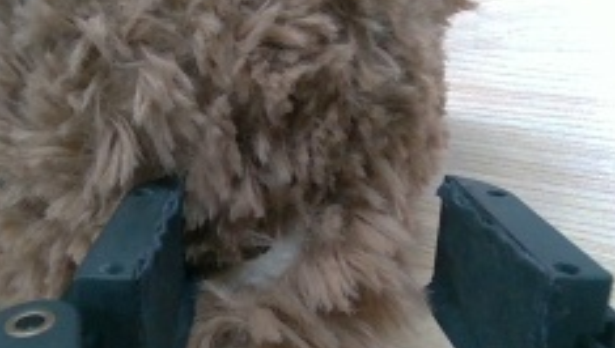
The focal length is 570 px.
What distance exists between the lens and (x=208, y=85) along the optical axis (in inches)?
3.36

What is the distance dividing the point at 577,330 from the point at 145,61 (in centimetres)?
6.9

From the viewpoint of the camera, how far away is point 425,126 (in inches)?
3.57

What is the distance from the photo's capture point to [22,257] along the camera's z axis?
0.302 feet

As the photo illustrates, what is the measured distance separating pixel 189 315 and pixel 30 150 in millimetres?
37

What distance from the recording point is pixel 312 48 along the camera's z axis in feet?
0.279

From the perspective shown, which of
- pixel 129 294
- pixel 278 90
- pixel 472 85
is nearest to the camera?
pixel 129 294

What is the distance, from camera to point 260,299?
8.9 centimetres

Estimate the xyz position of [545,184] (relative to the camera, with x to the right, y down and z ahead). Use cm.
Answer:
(6.5, 0.3, 16.1)

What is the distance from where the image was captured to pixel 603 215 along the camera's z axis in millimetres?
150

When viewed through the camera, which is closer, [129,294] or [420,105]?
[129,294]

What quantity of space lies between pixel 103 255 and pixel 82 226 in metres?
0.023

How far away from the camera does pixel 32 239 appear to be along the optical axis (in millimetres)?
91

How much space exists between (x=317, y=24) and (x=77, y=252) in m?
0.052

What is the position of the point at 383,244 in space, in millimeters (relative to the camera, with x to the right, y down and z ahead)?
(12, 11, 89)

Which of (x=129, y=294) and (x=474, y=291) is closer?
(x=129, y=294)

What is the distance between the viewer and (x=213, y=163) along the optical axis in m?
0.087

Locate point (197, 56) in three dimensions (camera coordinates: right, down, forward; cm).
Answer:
(-1.7, -1.8, 8.4)

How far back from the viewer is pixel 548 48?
206 mm

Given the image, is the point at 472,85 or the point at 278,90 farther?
the point at 472,85

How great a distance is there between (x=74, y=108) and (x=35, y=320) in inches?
1.50

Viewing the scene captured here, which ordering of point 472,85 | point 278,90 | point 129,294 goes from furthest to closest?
point 472,85
point 278,90
point 129,294
